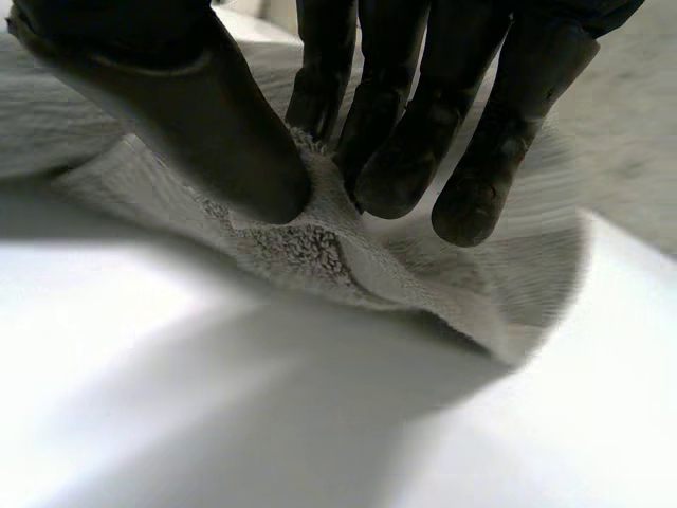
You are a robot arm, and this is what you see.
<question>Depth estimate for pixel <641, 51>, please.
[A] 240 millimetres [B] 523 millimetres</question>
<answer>B</answer>
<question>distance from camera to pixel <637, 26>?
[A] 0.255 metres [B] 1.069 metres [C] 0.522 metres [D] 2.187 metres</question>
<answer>C</answer>
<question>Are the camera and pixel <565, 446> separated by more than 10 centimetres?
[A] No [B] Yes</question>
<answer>B</answer>
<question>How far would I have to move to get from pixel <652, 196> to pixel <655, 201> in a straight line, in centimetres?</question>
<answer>0.8 centimetres</answer>
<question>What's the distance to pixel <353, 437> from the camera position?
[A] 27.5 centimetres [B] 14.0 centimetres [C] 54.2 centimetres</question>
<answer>B</answer>
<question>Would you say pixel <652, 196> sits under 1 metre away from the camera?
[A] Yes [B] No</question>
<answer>A</answer>
